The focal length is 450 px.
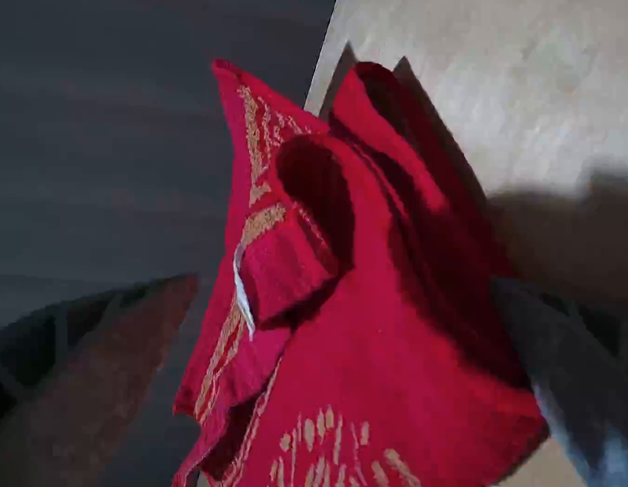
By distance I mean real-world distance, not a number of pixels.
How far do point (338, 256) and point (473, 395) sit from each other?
8.4 centimetres

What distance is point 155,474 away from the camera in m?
1.816

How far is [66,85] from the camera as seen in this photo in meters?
0.742

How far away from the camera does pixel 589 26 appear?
3.75 inches

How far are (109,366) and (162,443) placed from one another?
1.773 meters

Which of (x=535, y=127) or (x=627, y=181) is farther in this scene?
(x=535, y=127)

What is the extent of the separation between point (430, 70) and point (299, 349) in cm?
14.5

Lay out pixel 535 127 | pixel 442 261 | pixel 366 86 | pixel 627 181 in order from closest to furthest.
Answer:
pixel 627 181, pixel 535 127, pixel 442 261, pixel 366 86

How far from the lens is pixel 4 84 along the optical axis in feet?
2.342

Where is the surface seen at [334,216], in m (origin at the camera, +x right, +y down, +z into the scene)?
(0.008, -0.010, 0.185)

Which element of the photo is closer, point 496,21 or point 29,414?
point 29,414

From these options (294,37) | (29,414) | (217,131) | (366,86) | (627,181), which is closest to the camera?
(29,414)

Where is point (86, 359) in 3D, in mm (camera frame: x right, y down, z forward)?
(-39, 21, 80)

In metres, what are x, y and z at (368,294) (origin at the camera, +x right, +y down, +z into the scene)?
(0.019, 0.019, 0.163)

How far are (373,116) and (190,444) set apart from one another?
1.779m

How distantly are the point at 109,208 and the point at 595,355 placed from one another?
39.22 inches

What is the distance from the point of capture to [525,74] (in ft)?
0.379

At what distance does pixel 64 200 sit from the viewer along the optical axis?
905 millimetres

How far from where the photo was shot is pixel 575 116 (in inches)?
3.98

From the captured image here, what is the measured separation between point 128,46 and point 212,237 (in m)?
0.473

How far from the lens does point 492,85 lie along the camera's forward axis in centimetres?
12.9

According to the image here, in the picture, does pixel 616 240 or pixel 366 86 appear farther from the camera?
pixel 366 86

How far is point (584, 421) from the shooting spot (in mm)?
74
